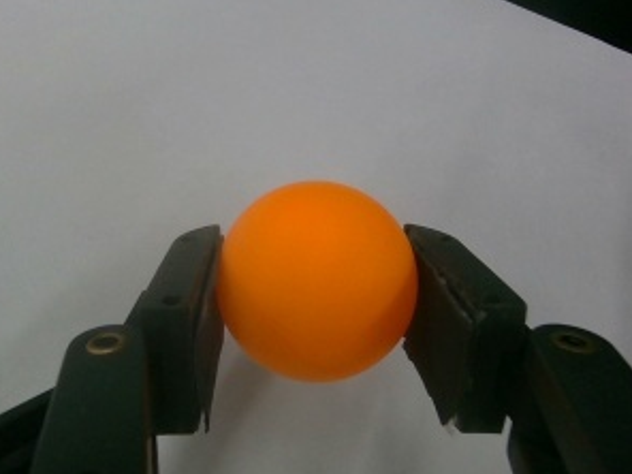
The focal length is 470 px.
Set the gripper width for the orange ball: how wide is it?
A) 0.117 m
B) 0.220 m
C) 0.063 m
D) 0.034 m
D
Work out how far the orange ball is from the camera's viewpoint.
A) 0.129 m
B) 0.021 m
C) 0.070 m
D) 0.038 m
C
